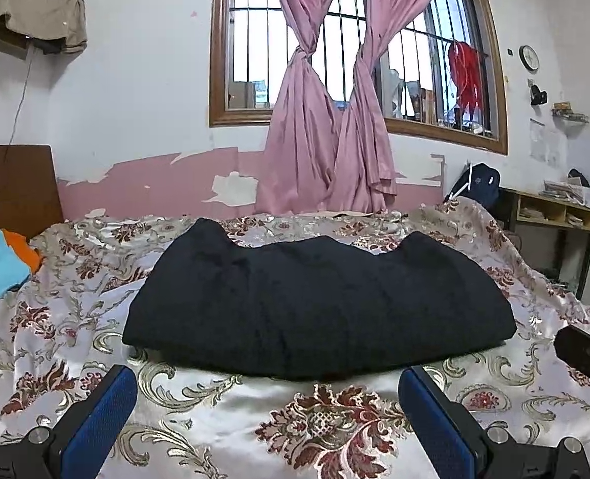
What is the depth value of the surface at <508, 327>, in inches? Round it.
14 in

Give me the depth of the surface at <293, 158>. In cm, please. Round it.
152 cm

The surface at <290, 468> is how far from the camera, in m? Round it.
0.24 m

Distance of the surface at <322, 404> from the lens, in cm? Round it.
31 cm

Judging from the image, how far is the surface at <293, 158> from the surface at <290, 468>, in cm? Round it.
142 cm

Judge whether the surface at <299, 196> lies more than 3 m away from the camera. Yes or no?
no

